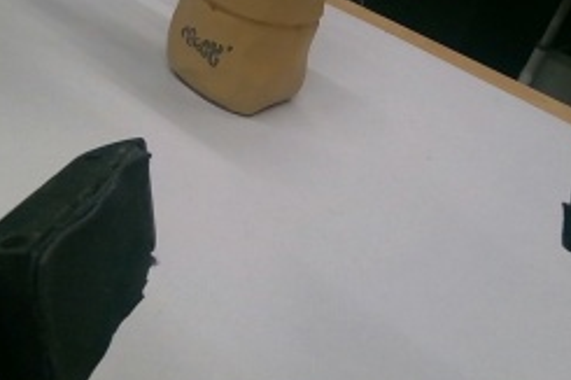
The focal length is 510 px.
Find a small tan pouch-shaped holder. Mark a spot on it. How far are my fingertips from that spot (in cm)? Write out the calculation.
Where the fingertips would meet: at (358, 159), depth ≈ 11.2 cm
Small tan pouch-shaped holder: at (241, 31), depth ≈ 26.5 cm
Forward = object depth - fingertip depth = 26.5 - 11.2 = 15.3 cm
Right of the fingertips ≈ -4.9 cm
Down from the fingertips ≈ -5.8 cm
Straight-line distance = sqrt(forward^2 + right^2 + down^2) = sqrt(15.3^2 + (-4.9)^2 + (-5.8)^2) = 17.1 cm
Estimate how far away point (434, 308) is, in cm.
20.8
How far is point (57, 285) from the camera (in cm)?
6.3
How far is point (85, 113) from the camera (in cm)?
25.6
